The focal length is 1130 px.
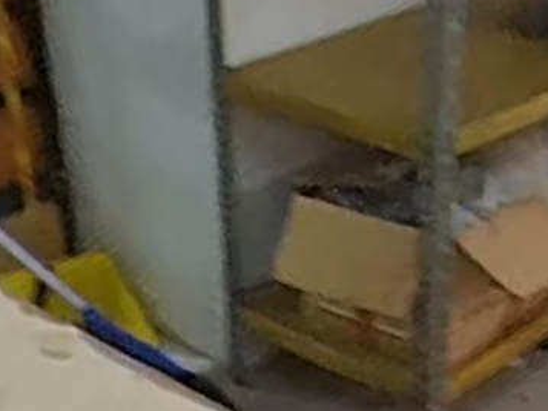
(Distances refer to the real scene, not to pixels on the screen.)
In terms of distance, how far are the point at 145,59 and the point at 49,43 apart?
0.299m

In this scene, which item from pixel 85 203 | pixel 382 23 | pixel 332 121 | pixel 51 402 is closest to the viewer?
pixel 51 402

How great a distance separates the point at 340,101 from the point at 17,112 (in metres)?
0.783

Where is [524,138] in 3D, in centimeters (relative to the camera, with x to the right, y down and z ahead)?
(44.9, -12.2, 202.6)

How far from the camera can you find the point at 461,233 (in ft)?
5.971

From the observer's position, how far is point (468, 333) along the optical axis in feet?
6.006

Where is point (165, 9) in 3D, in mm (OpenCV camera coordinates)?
(-183, -333, 2022)

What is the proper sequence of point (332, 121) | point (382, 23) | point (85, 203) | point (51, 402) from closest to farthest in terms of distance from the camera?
1. point (51, 402)
2. point (382, 23)
3. point (332, 121)
4. point (85, 203)

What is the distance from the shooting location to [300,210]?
1970 mm

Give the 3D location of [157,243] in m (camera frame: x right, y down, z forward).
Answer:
(-0.228, 0.076, 2.280)

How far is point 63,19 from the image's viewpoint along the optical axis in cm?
226.0

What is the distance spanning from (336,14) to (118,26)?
1.608ft

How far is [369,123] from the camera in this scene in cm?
173.9

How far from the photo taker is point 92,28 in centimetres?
219.4

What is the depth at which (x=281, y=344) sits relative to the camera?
211.1cm

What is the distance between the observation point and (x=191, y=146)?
210.8 centimetres

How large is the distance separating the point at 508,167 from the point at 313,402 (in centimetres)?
56.4

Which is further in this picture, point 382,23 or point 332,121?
point 332,121

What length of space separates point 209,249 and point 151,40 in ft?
1.305

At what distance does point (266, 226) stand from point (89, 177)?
47.9 cm

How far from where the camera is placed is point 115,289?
94.90 inches

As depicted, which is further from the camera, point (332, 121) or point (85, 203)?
point (85, 203)
